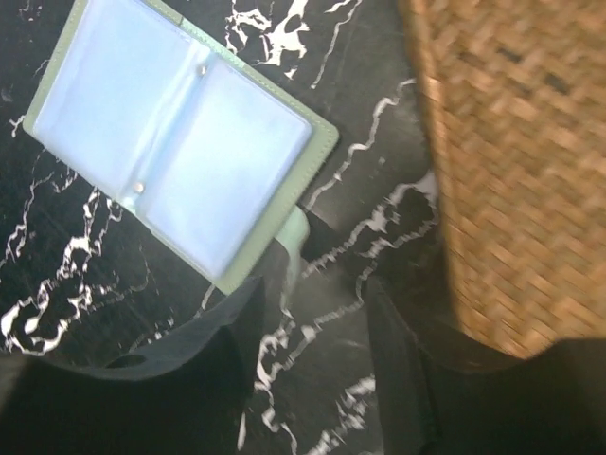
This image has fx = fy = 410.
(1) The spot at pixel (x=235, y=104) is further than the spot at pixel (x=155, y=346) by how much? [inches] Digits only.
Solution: 4.7
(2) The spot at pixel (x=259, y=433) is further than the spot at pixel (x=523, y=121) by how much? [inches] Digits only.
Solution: 2.4
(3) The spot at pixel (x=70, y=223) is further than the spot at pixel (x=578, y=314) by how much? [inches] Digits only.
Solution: 3.1
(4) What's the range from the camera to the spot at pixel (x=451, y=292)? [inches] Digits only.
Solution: 7.4
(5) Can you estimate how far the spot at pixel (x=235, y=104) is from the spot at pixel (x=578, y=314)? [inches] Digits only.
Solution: 7.3
